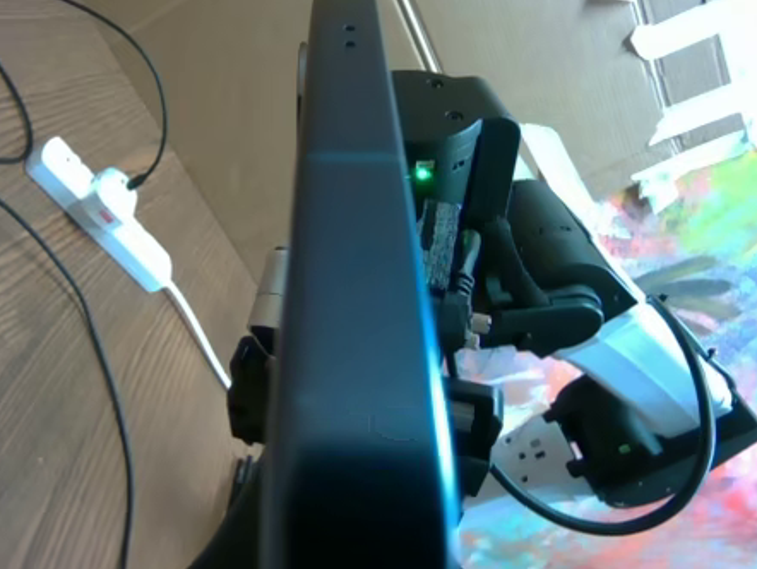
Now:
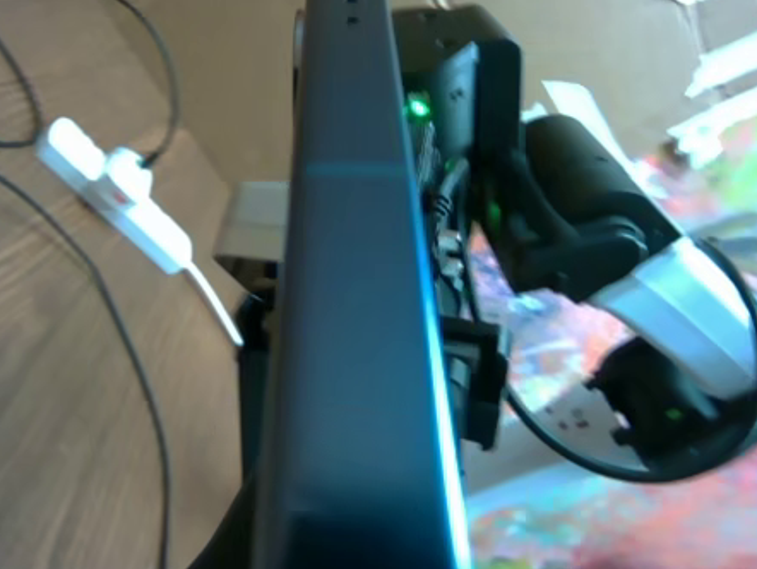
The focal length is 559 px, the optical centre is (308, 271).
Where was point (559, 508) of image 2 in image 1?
[521, 536]
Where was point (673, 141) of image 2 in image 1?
[636, 185]
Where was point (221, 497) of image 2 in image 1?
[192, 510]
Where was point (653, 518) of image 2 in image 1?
[611, 548]
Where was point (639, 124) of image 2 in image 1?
[605, 168]
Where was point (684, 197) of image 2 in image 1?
[645, 239]
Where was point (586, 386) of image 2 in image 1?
[545, 418]
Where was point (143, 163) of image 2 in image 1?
[129, 184]
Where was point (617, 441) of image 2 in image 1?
[571, 471]
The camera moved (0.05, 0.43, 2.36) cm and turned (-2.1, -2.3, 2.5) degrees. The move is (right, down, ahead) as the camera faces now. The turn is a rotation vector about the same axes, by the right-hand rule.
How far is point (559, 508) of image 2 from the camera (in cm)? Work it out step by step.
Same point in image 1: (521, 536)
Lens distortion: small
With the camera's turn undone = (521, 536) rotated by (2.1, 2.3, -2.5) degrees = (554, 506)
Shift in x = 554 - 559 = -5 px, too small to triangulate
Depth by eye ≈ 127.3 cm
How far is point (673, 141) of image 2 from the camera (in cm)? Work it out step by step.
Same point in image 1: (636, 185)
Lens distortion: small
With the camera's turn undone = (636, 185) rotated by (2.1, 2.3, -2.5) degrees = (665, 146)
Shift in x = 665 - 673 = -8 px, too small to triangulate
Depth by eye ≈ 88.2 cm
